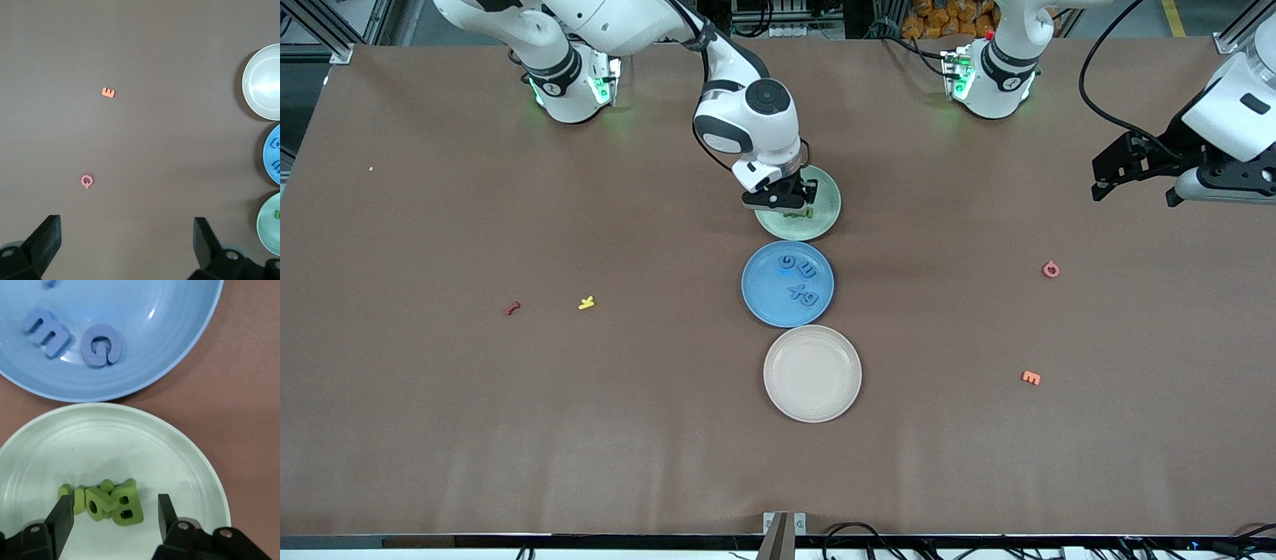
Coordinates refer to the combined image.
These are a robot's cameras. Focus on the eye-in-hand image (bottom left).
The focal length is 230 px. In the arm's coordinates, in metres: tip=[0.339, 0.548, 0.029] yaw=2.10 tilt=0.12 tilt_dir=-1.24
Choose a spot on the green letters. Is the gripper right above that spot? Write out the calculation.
Green letters: at (106, 501)
Spot straight below the gripper: (118, 494)
Offset right in the image ≈ -0.009 m
Offset up in the image ≈ -0.004 m
Image right, in the arm's axes = (cos(yaw), sin(yaw)) = (cos(2.10), sin(2.10)) = (-0.505, 0.863)
Image up, in the arm's axes = (-sin(yaw), cos(yaw)) = (-0.863, -0.505)
Move = offset right × image right + offset up × image up = -0.009 × (-0.505, 0.863) + (-0.004) × (-0.863, -0.505) = (0.008, -0.006) m
Target = tip + move = (0.339, 0.548) + (0.008, -0.006) = (0.347, 0.542) m
Distance to move = √(0.008² + (-0.006)²) = 0.010 m
Lined up (within 0.02 m)? 0.010 < 0.02, so yes
